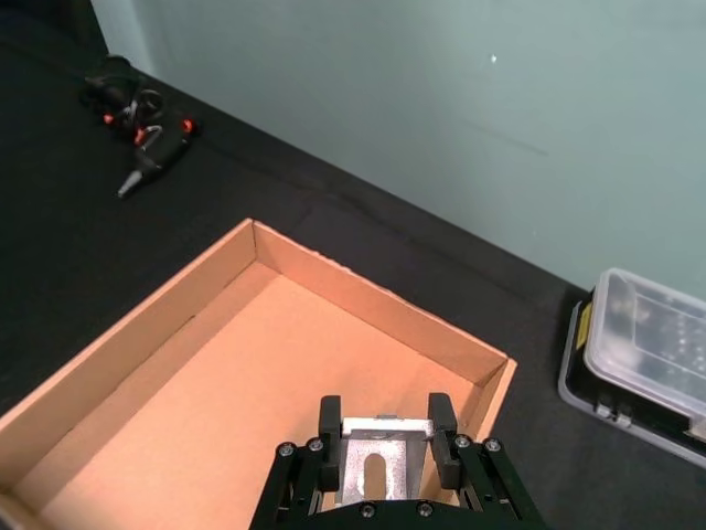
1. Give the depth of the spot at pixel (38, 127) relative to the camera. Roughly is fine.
0.41 m
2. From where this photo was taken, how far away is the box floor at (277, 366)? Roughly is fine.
0.28 m
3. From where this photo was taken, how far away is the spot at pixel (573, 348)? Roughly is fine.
0.30 m
